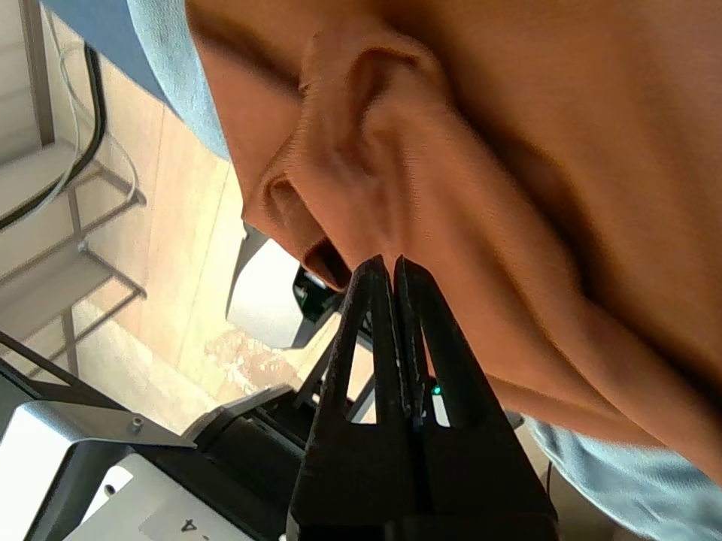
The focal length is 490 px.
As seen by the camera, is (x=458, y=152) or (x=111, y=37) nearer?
(x=458, y=152)

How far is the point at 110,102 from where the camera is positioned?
1.271 meters

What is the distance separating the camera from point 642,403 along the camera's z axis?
0.525ft

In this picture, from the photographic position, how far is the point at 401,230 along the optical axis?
17.7 cm

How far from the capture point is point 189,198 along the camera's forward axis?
1.356m

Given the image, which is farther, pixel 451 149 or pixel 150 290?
pixel 150 290

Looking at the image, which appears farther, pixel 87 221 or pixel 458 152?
pixel 87 221

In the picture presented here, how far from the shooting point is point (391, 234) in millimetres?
179

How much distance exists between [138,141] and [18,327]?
0.815 metres

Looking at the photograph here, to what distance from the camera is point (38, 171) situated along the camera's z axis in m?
1.426

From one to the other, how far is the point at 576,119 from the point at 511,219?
0.117 feet

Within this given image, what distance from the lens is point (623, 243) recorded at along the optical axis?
141 millimetres

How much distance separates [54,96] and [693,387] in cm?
165.5

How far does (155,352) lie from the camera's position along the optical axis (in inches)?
81.54

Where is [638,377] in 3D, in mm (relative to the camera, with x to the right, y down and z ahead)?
(90, 35, 159)

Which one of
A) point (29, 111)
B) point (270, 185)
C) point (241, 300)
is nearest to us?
point (270, 185)

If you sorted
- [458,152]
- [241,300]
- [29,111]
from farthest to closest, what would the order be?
[29,111] > [241,300] > [458,152]

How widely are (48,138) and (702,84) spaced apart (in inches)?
68.51

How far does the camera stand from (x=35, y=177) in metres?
1.422

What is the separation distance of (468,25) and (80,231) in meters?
1.863

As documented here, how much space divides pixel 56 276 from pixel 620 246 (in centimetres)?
196.3

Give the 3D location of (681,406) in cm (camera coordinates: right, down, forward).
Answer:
(10.5, 4.4, 15.8)

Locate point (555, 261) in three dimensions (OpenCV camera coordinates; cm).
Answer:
(6.2, -0.3, 15.6)
